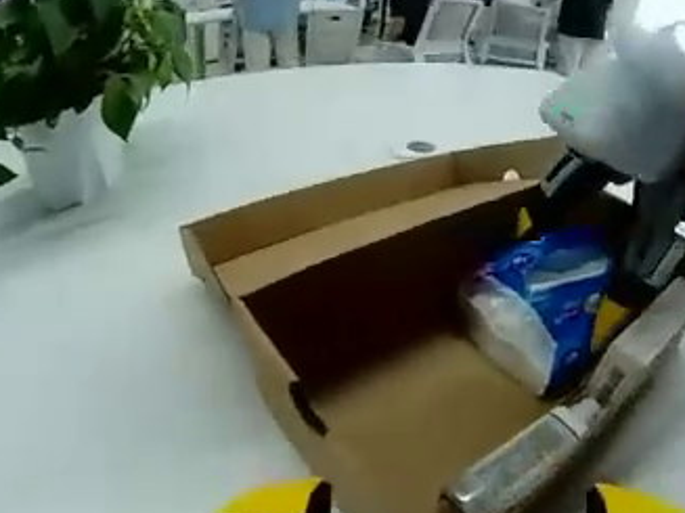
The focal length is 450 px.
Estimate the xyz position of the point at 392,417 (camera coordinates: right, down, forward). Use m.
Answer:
(0.027, 0.097, 0.253)

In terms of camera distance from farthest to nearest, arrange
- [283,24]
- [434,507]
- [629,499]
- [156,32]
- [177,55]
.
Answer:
[283,24] → [177,55] → [156,32] → [434,507] → [629,499]

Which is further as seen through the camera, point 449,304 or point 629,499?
point 449,304

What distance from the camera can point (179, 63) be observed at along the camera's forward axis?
0.52 meters

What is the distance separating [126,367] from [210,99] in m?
0.67

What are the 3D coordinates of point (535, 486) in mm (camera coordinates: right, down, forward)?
(90, 115, 181)

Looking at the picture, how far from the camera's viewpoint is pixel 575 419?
20.9 centimetres

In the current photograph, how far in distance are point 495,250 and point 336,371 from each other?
146 millimetres

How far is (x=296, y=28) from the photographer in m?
2.54

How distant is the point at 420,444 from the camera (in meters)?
0.24

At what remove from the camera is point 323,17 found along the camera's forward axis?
8.908ft

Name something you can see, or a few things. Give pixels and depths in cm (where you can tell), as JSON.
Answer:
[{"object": "white desk", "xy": [21, 388]}, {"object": "shoe box", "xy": [401, 369], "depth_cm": 28.3}, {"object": "blue tissue pack", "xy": [541, 300], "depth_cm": 26.1}]

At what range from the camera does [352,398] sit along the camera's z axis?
26.7cm

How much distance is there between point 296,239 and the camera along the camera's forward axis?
36.9cm

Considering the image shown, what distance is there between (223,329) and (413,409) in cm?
15.5

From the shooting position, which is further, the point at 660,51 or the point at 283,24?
the point at 283,24

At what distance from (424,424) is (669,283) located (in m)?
0.21

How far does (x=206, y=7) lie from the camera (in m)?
4.42
